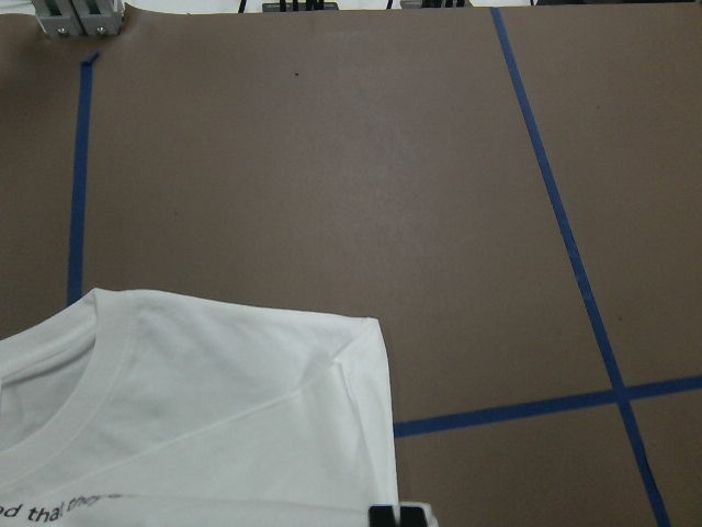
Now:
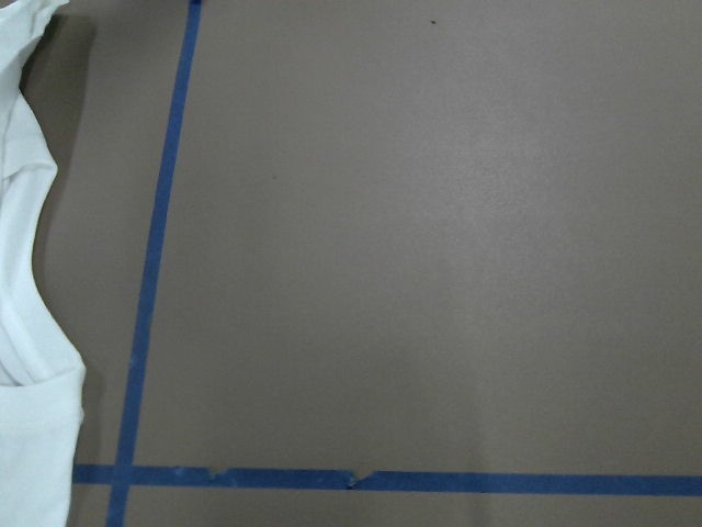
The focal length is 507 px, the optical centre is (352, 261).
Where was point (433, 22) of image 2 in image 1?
[297, 74]
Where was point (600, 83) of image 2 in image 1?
[430, 118]
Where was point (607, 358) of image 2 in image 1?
[449, 327]
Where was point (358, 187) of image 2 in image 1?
[248, 215]
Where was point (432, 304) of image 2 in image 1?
[317, 303]
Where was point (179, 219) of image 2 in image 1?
[94, 256]
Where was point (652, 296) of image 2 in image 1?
[477, 277]
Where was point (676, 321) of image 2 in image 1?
[495, 293]
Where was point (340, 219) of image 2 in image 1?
[236, 242]
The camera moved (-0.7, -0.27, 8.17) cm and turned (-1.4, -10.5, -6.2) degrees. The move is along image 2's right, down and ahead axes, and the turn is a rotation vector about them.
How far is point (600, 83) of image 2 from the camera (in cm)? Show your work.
Match in image 1: (430, 118)
Lens distortion: small
Without the rotation = (430, 118) rotated by (1.4, 10.5, 6.2) degrees = (547, 112)
Parallax in x = 547 - 600 = -53 px
Pixels from centre = 547 - 352 = 195 px
Depth = (focal length * move right - pixels from centre * move ahead) / parallax = (507 * (-0.7) - 195 * 8.17) / (-53) = (-354.9 - 1593.15) / (-53) = -1948.05 / (-53) = 36.8 cm
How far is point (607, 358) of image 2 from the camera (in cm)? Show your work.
Match in image 1: (449, 327)
Lens distortion: small
Without the rotation = (449, 327) rotated by (1.4, 10.5, 6.2) degrees = (542, 333)
Parallax in x = 542 - 607 = -65 px
Pixels from centre = 542 - 352 = 190 px
Depth = (focal length * move right - pixels from centre * move ahead) / parallax = (507 * (-0.7) - 190 * 8.17) / (-65) = (-354.9 - 1552.3) / (-65) = -1907.2 / (-65) = 29.3 cm
